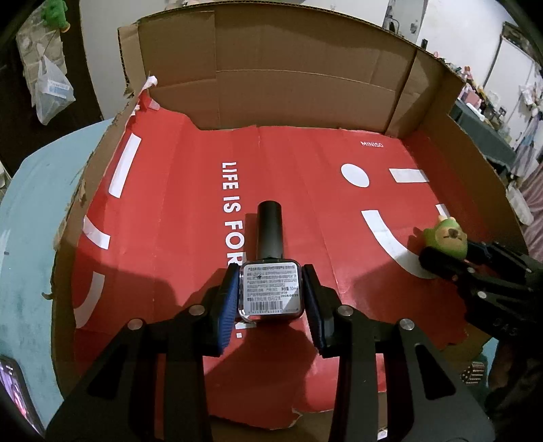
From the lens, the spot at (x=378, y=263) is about 140 mm away.
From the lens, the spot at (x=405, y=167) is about 215 mm away.
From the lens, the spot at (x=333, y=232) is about 151 mm away.
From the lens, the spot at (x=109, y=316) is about 78 mm away.
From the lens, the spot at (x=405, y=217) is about 170 mm away.
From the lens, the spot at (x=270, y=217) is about 133 mm away.
